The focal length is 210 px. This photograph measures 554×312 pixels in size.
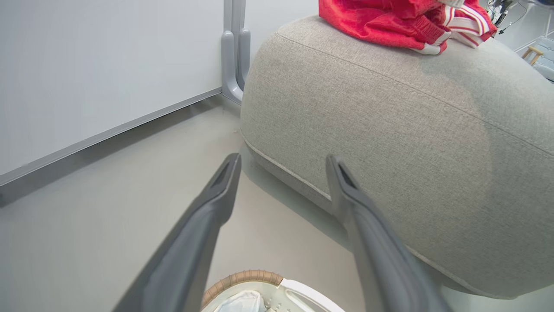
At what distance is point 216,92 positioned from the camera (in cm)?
65.0

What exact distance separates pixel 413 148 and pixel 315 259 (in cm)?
27.6

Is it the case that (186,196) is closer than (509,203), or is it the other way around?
(509,203)

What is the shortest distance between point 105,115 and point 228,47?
0.345 meters

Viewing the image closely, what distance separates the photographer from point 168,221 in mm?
402

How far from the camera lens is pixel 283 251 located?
0.403 meters

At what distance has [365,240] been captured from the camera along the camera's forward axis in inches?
2.70

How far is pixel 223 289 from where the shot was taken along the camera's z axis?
22.5cm

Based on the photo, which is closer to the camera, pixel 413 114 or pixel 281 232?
pixel 413 114

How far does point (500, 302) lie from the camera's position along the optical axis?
39.5 centimetres

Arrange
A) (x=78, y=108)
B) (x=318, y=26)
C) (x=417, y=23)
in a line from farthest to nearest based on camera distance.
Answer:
(x=78, y=108)
(x=318, y=26)
(x=417, y=23)

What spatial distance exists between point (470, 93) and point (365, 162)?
147 millimetres

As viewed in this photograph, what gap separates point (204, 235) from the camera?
0.067m

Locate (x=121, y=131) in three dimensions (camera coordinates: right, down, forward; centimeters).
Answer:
(-35.5, -4.1, 47.0)

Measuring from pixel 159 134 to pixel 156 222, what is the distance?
10.23 inches

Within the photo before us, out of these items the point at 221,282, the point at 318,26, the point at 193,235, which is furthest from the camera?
the point at 318,26

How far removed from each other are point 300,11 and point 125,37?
618 mm

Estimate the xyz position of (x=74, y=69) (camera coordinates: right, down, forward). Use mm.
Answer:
(-348, -136, 342)

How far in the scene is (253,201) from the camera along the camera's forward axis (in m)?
0.471

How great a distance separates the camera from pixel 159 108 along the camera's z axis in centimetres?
52.0

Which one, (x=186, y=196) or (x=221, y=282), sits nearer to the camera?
(x=221, y=282)

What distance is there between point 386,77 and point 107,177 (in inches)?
22.09

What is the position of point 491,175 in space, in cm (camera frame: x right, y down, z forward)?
(24.4, 3.1, 23.0)
